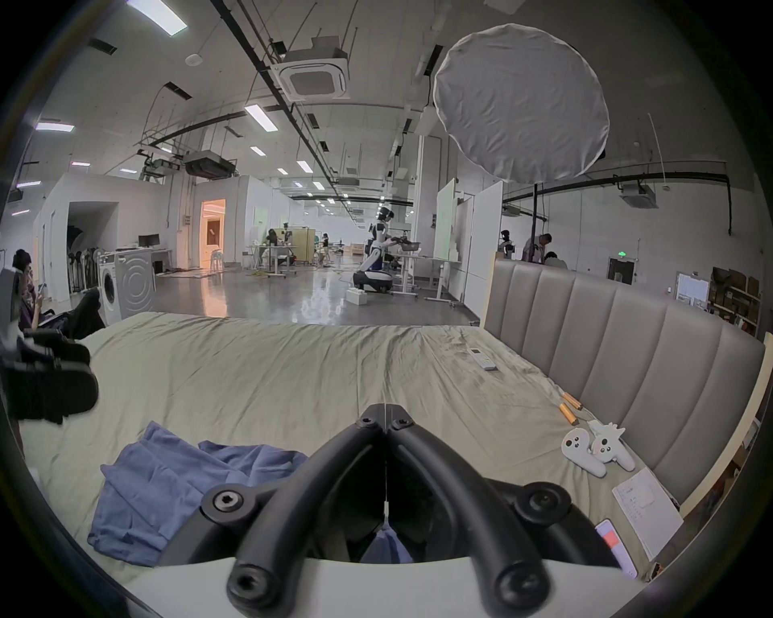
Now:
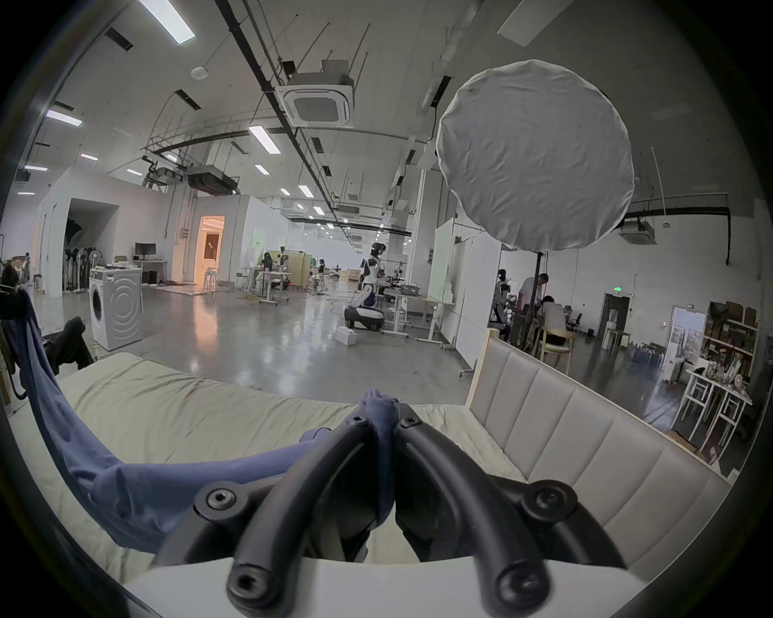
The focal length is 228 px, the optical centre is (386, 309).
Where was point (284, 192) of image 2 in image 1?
[282, 172]
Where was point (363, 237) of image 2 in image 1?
[365, 211]
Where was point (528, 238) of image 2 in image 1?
[521, 172]
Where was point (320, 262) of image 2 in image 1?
[324, 237]
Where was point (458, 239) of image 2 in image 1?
[460, 200]
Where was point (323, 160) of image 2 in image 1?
[320, 135]
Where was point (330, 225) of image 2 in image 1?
[330, 200]
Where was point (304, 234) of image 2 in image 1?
[304, 213]
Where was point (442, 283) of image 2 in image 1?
[447, 243]
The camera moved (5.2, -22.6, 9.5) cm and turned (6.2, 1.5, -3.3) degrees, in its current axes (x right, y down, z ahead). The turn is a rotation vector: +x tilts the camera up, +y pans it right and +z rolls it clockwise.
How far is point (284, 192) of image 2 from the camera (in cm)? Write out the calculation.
In image 1: (282, 172)
Lens distortion: too large to triangulate
Depth by eye ~ 674.8 cm
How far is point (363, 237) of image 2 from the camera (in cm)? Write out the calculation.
In image 1: (365, 211)
Lens distortion: small
Corrected for the turn = (365, 211) rotated by (-6.2, -1.5, 3.3) degrees = (365, 238)
Parallax in x = 365 - 363 = 2 px, too small to triangulate
Depth by eye ~ 686.4 cm
